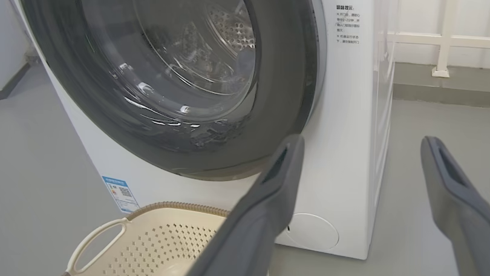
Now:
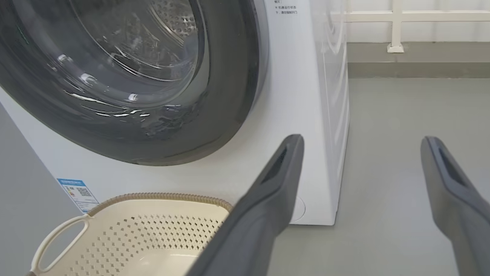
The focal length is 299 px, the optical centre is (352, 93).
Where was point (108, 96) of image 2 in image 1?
[162, 106]
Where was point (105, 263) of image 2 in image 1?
[136, 268]
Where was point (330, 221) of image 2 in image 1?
[363, 255]
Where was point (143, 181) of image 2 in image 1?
[182, 189]
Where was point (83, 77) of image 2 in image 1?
[141, 86]
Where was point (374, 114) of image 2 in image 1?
[414, 141]
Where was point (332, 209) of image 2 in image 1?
[366, 242]
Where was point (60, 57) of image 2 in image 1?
[122, 65]
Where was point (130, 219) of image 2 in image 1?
[166, 226]
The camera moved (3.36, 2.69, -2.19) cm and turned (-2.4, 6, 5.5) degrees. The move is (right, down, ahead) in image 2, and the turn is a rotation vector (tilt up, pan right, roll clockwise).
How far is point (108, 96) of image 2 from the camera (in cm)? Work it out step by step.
Match in image 1: (162, 106)
Lens distortion: too large to triangulate
Estimated depth ≈ 47.7 cm
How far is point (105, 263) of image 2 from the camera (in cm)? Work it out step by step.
Match in image 1: (136, 268)
Lens distortion: too large to triangulate
Estimated depth ≈ 51.2 cm
